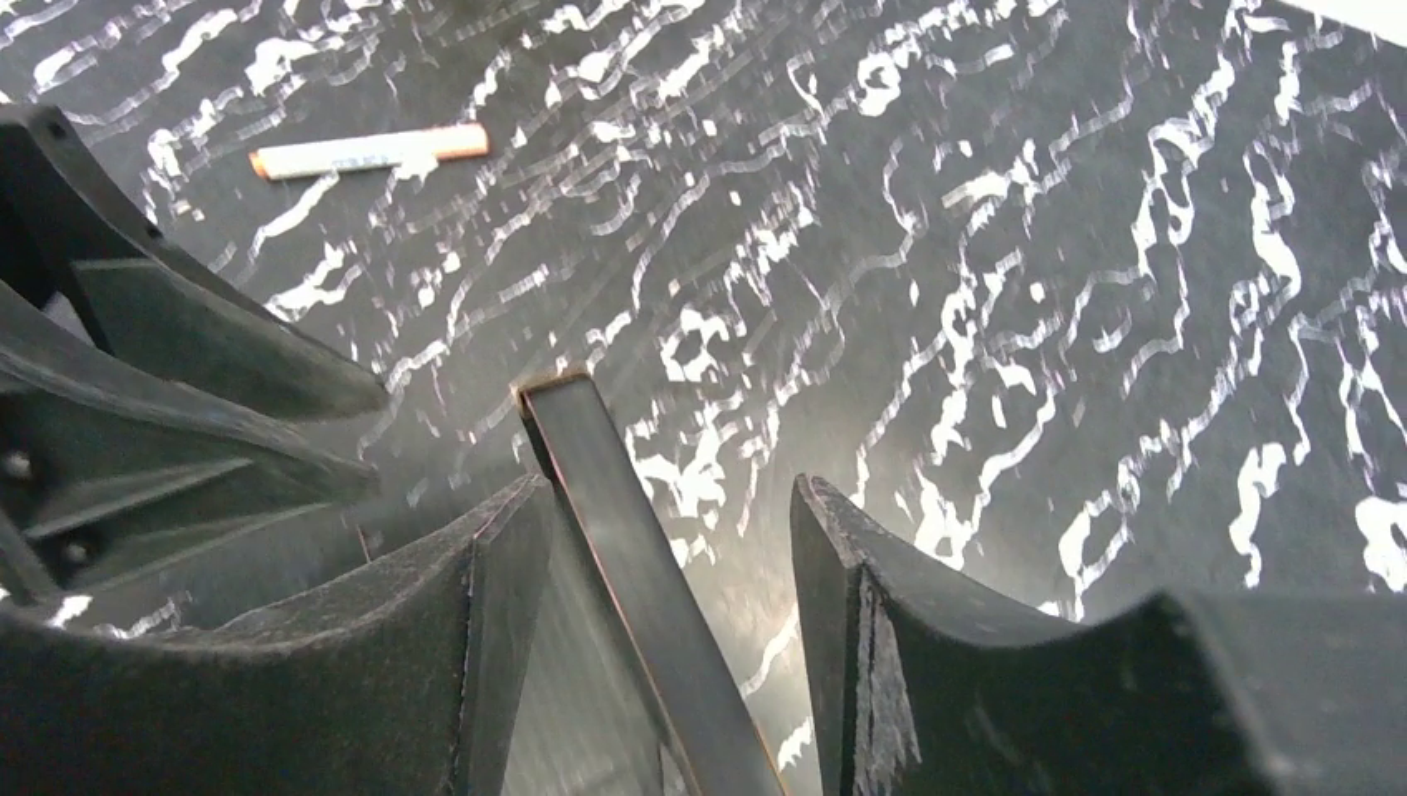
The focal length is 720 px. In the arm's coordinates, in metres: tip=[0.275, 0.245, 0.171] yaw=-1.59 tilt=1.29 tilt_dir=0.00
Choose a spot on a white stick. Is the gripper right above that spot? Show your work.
White stick: pixel (314, 158)
Going straight down, the gripper lands at: (703, 604)
Offset right in the image ≈ -0.204 m
Offset up in the image ≈ 0.230 m
Image right, in the arm's axes = (cos(yaw), sin(yaw)) = (cos(-1.59), sin(-1.59)) = (-0.019, -1.000)
Image up, in the arm's axes = (-sin(yaw), cos(yaw)) = (1.000, -0.019)
Move = offset right · image right + offset up · image up = -0.204 · (-0.019, -1.000) + 0.230 · (1.000, -0.019) = (0.234, 0.200) m
Target = tip + move = (0.275, 0.245) + (0.234, 0.200) = (0.509, 0.445) m
Length of the move = √(0.234² + 0.200²) = 0.308 m
Lined up (within 0.02 m)? 0.308 ≥ 0.02, so no
